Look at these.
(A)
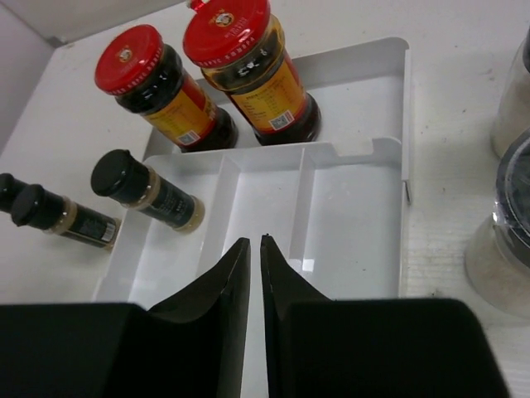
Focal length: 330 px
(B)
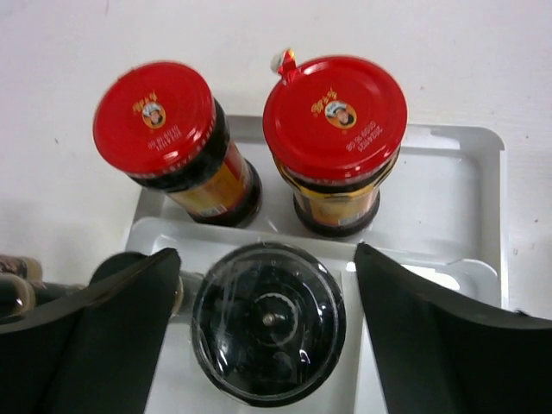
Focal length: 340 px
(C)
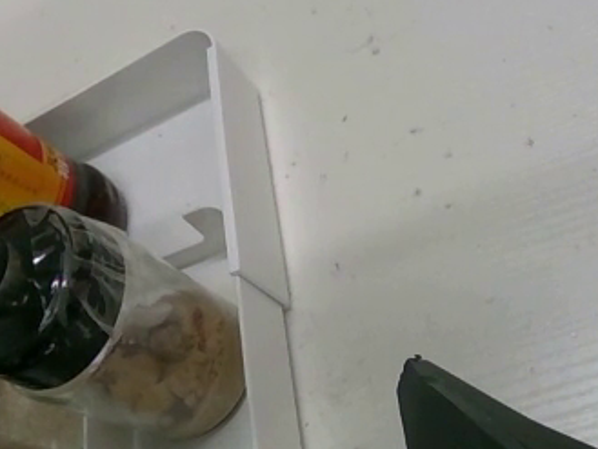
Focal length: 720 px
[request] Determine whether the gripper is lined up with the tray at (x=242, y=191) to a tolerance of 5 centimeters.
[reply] No.
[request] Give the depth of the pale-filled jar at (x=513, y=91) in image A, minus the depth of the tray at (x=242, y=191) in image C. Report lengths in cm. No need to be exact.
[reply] -11
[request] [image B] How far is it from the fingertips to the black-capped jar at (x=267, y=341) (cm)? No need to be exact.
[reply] 4
